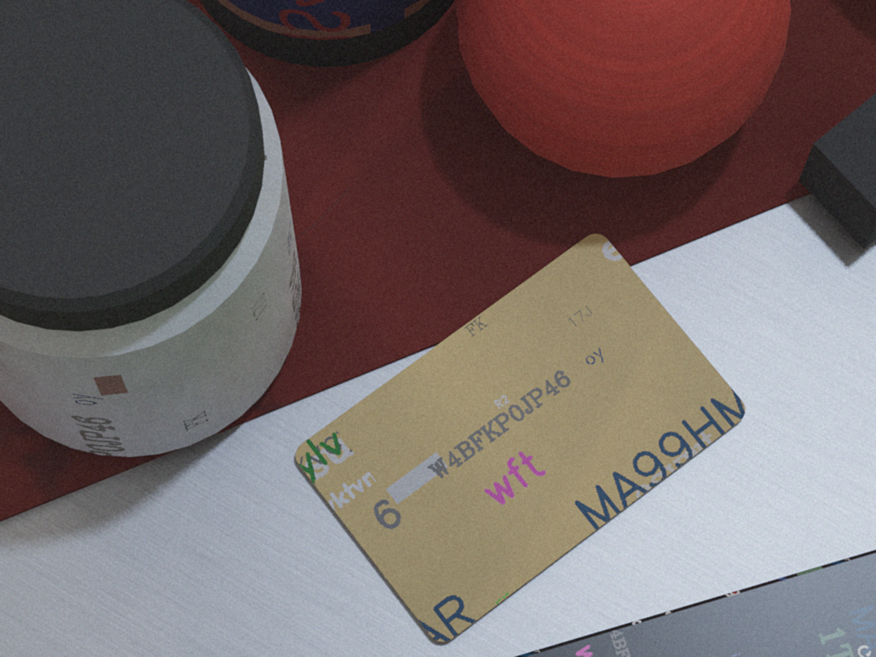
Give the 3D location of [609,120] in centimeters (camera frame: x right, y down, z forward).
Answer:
(3.6, -4.3, 48.7)

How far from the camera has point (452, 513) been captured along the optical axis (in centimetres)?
50.9

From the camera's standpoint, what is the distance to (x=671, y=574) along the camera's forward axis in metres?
0.507

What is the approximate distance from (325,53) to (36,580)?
13.5cm

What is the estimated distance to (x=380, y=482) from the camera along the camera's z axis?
1.676 feet

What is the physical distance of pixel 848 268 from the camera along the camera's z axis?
0.529 m

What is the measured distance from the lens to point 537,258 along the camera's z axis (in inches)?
20.79

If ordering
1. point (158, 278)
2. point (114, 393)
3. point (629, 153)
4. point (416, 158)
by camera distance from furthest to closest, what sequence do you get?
point (416, 158) > point (629, 153) > point (114, 393) > point (158, 278)

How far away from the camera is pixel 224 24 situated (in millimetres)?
542

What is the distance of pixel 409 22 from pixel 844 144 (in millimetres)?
102

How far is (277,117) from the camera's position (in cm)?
53.8

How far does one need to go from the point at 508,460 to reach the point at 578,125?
76 millimetres

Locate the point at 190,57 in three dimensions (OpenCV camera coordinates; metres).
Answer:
(-0.046, -0.050, 0.437)

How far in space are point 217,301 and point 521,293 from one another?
0.333 feet

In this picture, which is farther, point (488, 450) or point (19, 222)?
point (488, 450)

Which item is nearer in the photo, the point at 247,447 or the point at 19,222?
the point at 19,222

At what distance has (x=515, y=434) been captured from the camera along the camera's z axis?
1.688 ft
